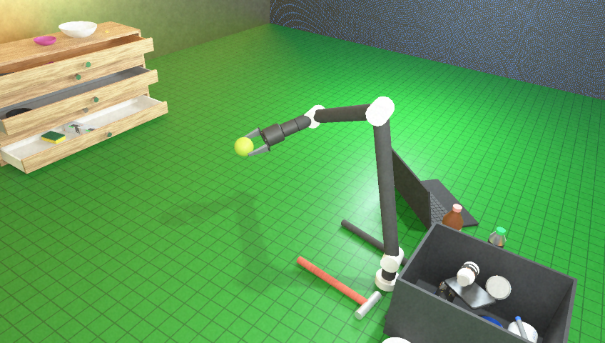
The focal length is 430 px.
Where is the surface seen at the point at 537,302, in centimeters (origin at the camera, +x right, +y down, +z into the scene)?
(68.2, 38.0, 125.5)

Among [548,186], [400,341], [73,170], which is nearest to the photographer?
[400,341]

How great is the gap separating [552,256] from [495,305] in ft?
1.308

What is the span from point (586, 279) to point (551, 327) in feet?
1.303

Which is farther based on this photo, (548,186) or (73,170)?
(548,186)

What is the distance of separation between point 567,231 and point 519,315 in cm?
58.2

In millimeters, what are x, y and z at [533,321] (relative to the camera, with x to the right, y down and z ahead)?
(688, 448, 1290)

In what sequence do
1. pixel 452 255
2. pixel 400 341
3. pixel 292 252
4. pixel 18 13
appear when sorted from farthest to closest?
pixel 18 13
pixel 292 252
pixel 452 255
pixel 400 341

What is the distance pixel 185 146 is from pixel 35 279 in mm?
902

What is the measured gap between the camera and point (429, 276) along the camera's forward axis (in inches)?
56.54

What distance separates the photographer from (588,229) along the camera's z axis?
5.620ft

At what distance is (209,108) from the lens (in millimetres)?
2433

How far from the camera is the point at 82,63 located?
187.3 cm

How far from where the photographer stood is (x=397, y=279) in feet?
3.703

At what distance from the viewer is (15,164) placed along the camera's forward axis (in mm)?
1802

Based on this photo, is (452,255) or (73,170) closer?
(452,255)

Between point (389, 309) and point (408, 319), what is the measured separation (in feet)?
0.179

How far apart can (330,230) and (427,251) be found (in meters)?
0.375

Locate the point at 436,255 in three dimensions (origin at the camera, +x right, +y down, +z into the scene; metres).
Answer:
(0.428, 0.268, 1.386)

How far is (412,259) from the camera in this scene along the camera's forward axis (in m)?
1.194

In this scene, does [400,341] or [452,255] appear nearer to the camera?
[400,341]

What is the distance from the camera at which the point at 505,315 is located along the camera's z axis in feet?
4.341

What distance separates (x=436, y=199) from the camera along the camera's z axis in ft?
5.925
